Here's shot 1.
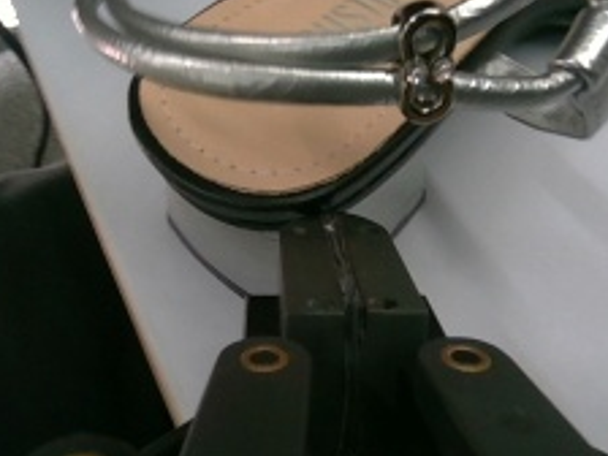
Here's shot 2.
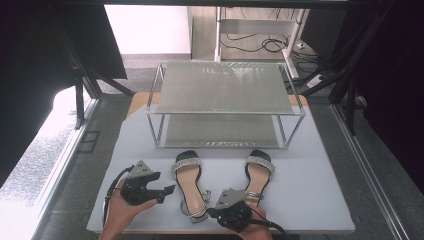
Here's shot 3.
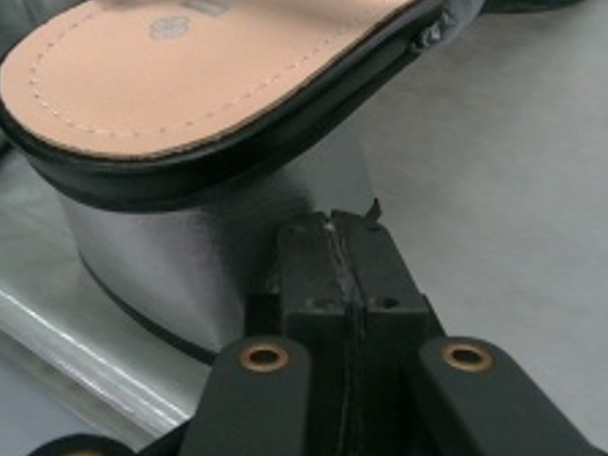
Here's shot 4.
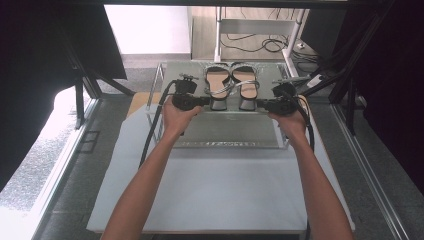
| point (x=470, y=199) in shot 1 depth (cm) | 15.8 |
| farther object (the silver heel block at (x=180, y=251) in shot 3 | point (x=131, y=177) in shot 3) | silver heel block at (x=180, y=251) in shot 3 |
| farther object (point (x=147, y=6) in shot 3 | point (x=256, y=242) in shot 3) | point (x=147, y=6) in shot 3 |
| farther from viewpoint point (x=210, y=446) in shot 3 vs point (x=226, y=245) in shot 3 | point (x=226, y=245) in shot 3 |
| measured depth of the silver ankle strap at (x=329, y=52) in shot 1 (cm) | 8.3 |
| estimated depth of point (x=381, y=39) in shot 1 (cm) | 8.3 |
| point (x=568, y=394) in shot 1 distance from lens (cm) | 13.5 |
